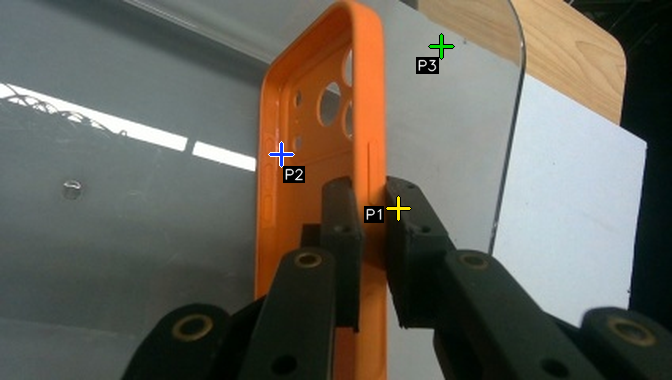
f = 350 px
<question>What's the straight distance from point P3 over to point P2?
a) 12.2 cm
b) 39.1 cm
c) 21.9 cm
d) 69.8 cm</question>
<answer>a)</answer>
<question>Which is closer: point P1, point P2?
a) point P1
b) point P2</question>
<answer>a)</answer>
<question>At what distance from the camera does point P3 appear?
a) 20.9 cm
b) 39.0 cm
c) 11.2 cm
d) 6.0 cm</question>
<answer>a)</answer>
